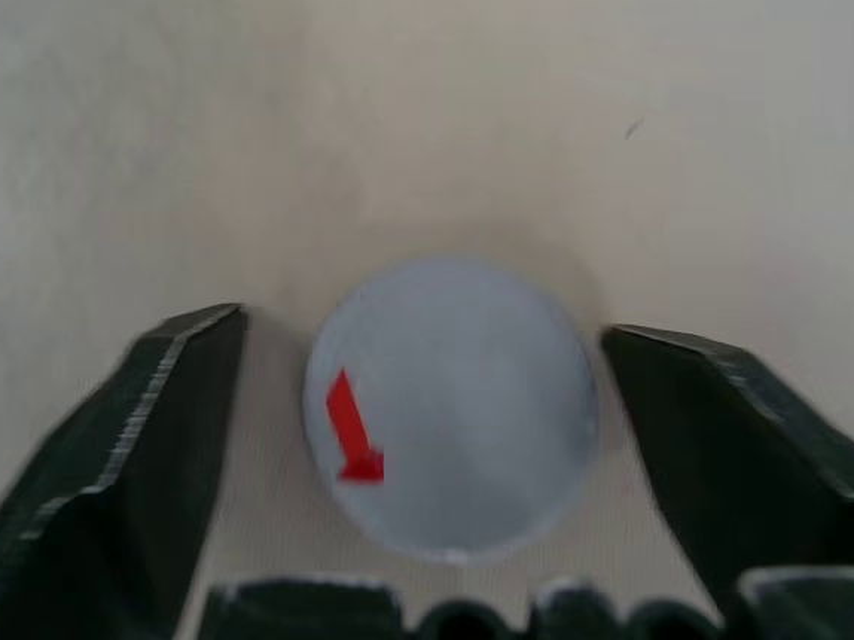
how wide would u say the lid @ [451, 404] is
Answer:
Probably around 48 millimetres.
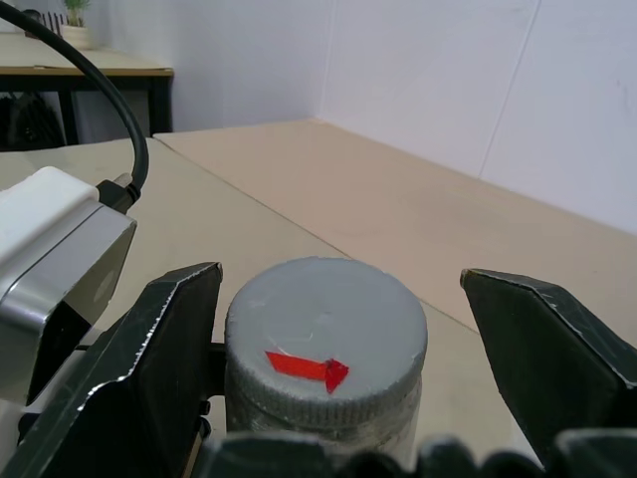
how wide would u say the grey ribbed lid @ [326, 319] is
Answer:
Probably around 40 millimetres.
